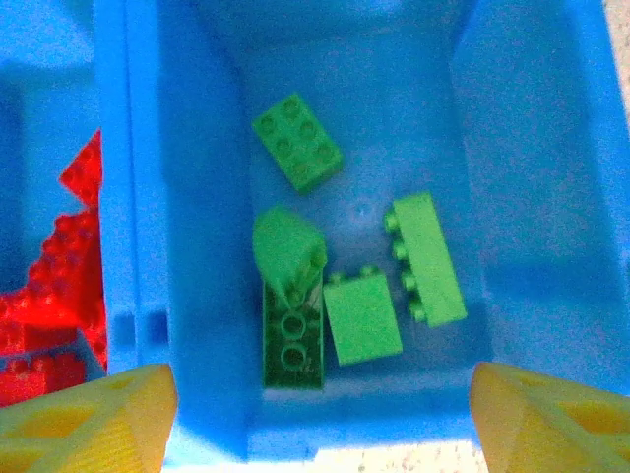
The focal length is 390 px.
Prompt: 0.8in of clearance, enough for the green brick at column 289, row 130?
Response: Nope

Prompt: Tell me the actual length of the green brick at column 289, row 130.
Response: 1.9in

Prompt: From the camera, how far is the green brick at column 289, row 130?
Response: 8.2in

